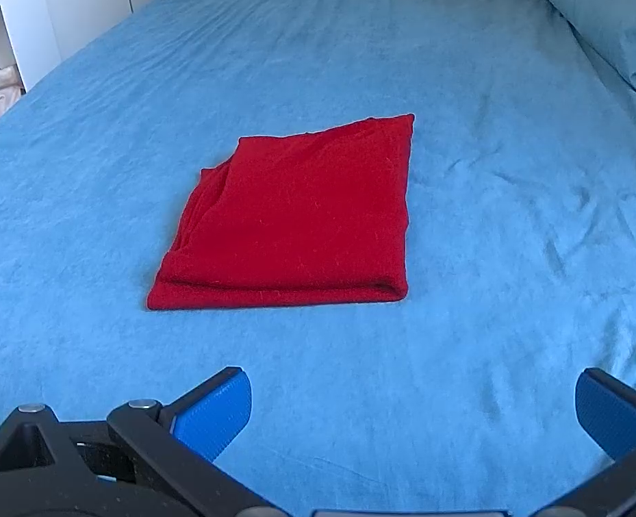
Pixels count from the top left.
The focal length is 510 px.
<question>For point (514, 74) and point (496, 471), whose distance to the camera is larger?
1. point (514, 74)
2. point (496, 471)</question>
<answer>1.</answer>
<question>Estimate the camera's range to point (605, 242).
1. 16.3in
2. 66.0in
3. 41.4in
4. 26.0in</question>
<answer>1.</answer>
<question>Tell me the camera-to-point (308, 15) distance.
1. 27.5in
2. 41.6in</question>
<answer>2.</answer>
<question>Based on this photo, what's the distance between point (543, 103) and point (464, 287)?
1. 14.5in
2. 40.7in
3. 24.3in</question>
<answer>1.</answer>
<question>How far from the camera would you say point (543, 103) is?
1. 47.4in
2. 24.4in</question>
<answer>2.</answer>
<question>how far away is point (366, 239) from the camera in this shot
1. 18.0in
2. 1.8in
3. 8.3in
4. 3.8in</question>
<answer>1.</answer>
